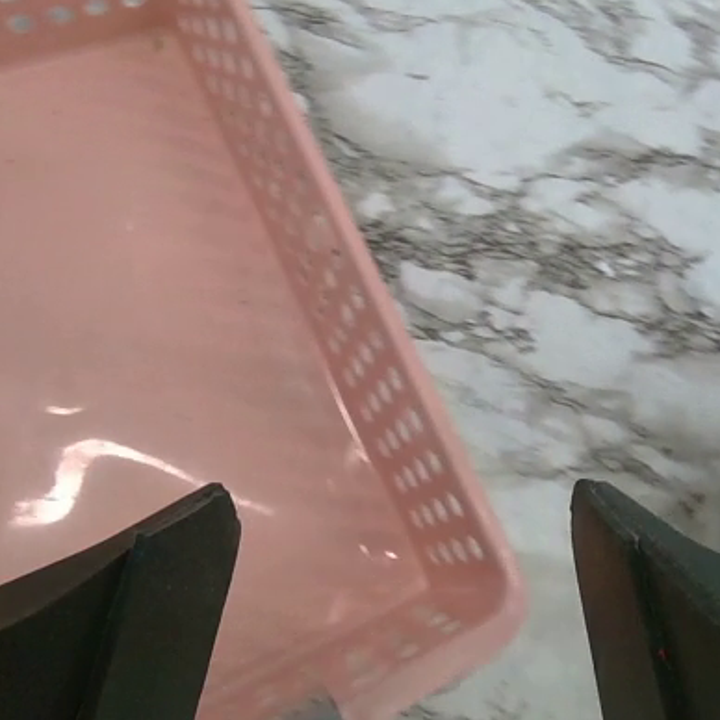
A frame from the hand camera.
Operator: Looking at the gripper, is the pink basket seen at column 82, row 114 off to its left or its right?
Robot: left
Operator: How far must you still advance to be level with the pink basket seen at column 82, row 114?
Robot: 20.4 cm
